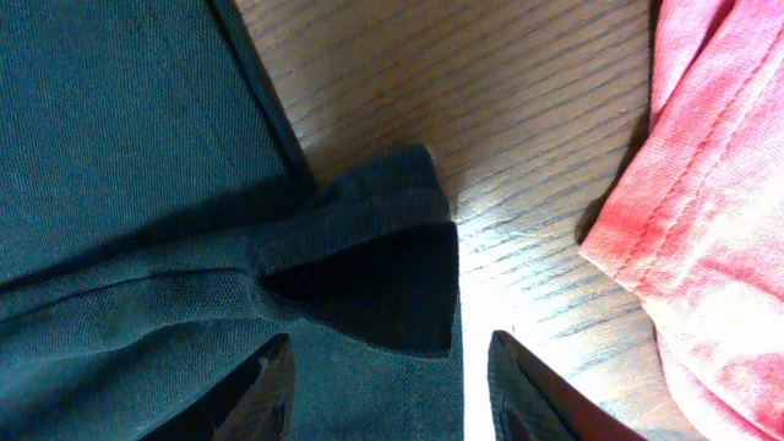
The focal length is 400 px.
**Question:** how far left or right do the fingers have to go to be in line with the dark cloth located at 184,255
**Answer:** To be in line with the dark cloth located at 184,255, the fingertips should slide 6 centimetres to the left.

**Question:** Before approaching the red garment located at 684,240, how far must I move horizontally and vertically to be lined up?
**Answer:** Pointing the fingers straight at the red garment calls for a shift of 8 centimetres to the right and 2 centimetres up.

